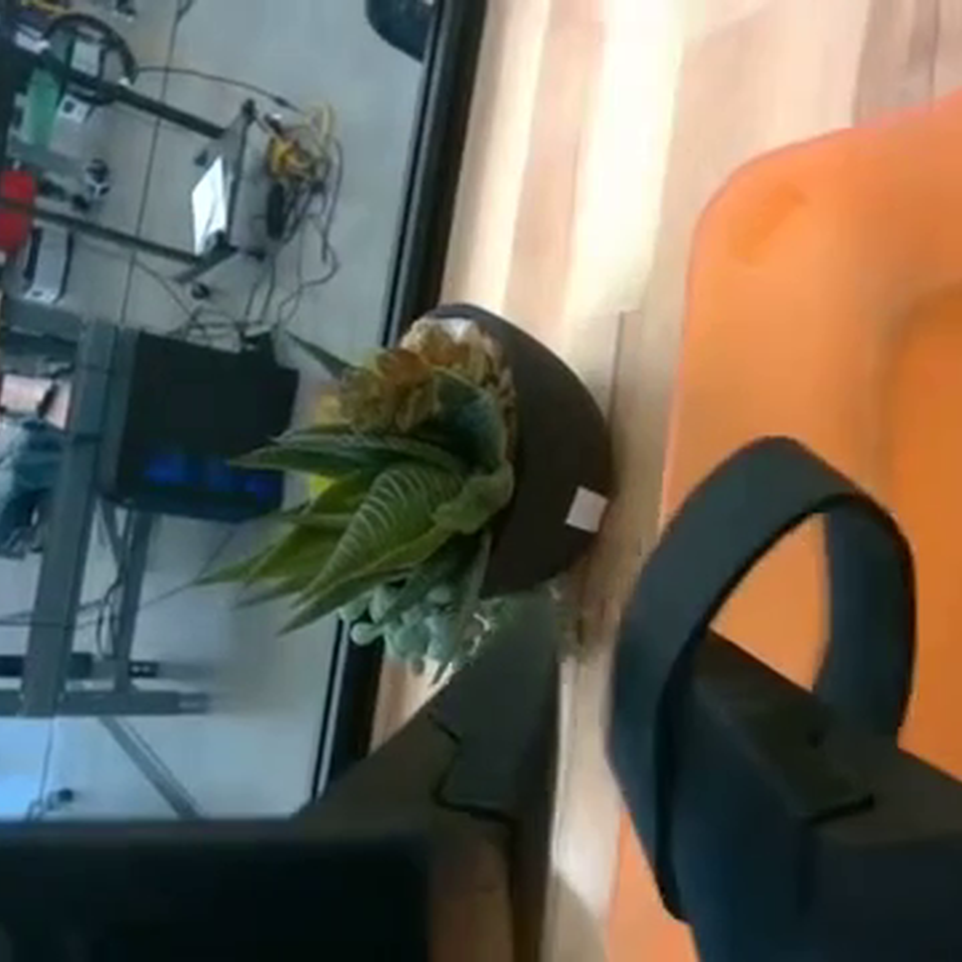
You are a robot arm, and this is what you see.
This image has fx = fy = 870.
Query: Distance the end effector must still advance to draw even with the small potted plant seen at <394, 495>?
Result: 11.9 centimetres
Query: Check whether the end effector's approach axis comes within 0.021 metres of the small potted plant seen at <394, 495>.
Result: no
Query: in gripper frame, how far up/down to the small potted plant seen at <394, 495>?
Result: down: 2.5 centimetres
